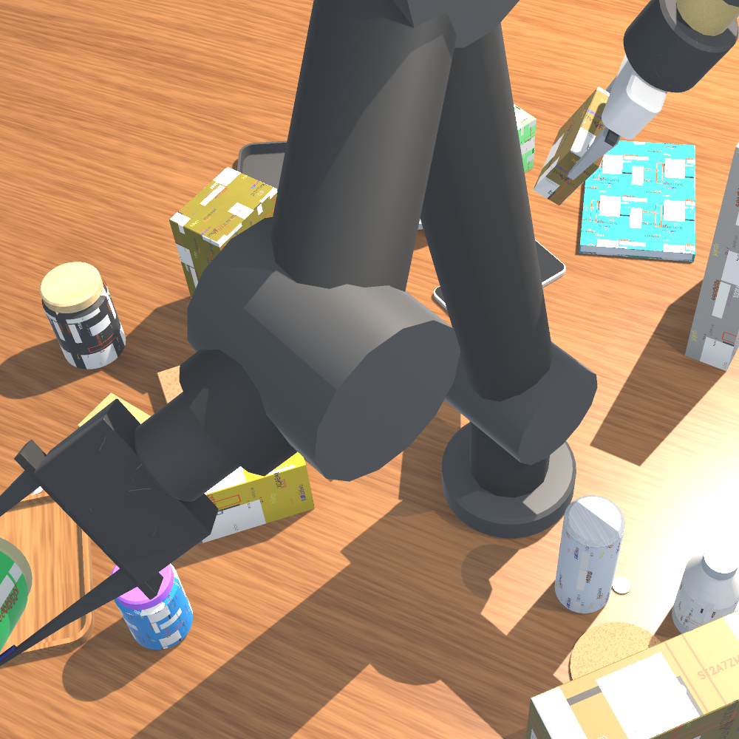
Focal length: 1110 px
camera range to the jar @ (x=82, y=315): 121.6 cm.
point-to-point distance the coin @ (x=621, y=585)–the jar @ (x=82, y=315): 63.7 cm.
the bottle @ (x=707, y=587) observed depth: 96.9 cm.
pixel (x=172, y=376) distance from viewpoint: 124.3 cm.
camera-nearest of pixel (x=108, y=344) and the coin @ (x=621, y=585): The coin @ (x=621, y=585).
